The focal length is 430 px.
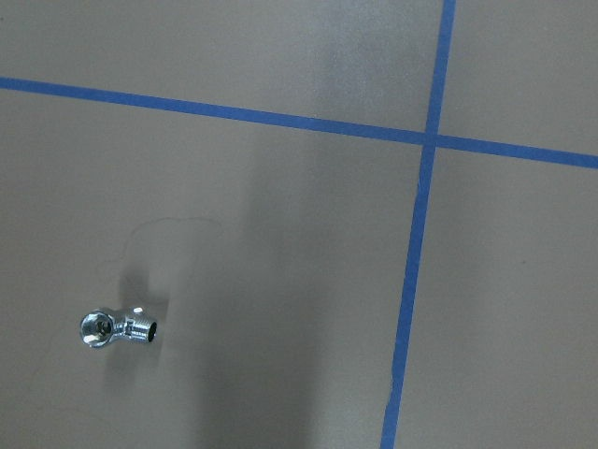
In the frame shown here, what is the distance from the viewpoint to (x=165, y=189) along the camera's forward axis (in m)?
0.355

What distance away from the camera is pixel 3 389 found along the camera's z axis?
0.347 m

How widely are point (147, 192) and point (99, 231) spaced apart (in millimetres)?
51

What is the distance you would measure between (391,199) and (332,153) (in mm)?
60

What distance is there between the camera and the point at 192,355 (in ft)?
1.119

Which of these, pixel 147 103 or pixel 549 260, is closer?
pixel 549 260

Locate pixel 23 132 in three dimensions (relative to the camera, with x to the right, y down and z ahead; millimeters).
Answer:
(-235, -77, 367)

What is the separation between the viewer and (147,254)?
35.1 cm

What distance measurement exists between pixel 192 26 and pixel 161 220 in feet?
0.548

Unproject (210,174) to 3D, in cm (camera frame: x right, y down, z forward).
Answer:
(-7.3, -4.0, 35.4)

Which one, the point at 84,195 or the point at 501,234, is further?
the point at 84,195

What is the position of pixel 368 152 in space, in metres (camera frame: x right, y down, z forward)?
(0.056, -0.056, 0.348)

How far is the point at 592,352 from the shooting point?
324 millimetres

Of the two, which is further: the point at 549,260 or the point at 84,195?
the point at 84,195

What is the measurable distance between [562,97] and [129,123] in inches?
13.91

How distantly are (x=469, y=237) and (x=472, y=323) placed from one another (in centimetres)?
6.6

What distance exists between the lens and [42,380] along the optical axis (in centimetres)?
34.6

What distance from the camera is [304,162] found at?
35.1cm

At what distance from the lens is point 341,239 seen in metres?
0.343

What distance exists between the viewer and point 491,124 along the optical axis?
344 mm

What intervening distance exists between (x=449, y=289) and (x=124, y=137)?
292 mm
